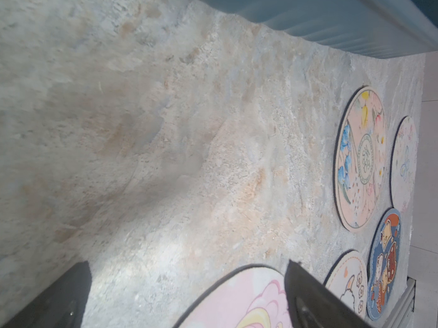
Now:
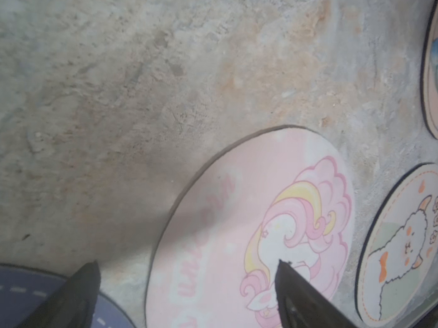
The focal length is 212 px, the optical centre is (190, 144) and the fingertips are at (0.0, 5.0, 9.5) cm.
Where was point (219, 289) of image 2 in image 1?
out of view
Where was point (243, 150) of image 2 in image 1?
[204, 305]
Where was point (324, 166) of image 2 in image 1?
[270, 290]
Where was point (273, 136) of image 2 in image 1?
[227, 284]
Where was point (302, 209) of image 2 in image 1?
out of view
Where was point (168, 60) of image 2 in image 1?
[141, 258]
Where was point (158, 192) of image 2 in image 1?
out of view
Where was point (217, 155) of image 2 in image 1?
[182, 317]
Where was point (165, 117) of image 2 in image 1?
[138, 303]
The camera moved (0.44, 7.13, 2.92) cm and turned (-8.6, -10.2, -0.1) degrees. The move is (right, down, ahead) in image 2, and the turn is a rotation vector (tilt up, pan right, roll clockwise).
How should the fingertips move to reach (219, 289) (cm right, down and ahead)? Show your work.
Same point in image 1: out of view, so can't triangulate
Depth by eye ≈ 12.7 cm
Right of the camera ≈ 1.8 cm
Down from the camera ≈ 8.1 cm
Offset = (right, down, depth) - fingertips = (1.8, 8.1, 12.7) - (0.0, 5.0, 9.5) = (1.8, 3.1, 3.2) cm
If I closed now, would that point be between the fingertips? no
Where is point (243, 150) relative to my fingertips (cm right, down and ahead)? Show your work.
Same point in image 1: (204, 305)
Lens distortion: small, but non-square pixels can throw off triangulation
Depth by eye ≈ 11.5 cm
Right of the camera = (x - centre x) · depth / focal length = (243 - 190) · 11.5 / 212 = 2.9 cm
Down from the camera = (y - centre y) · depth / focal length = (150 - 144) · 11.5 / 212 = 0.3 cm
Offset = (right, down, depth) - fingertips = (2.9, 0.3, 11.5) - (0.0, 5.0, 9.5) = (2.9, -4.7, 2.0) cm
If I closed now, would that point be between the fingertips? no
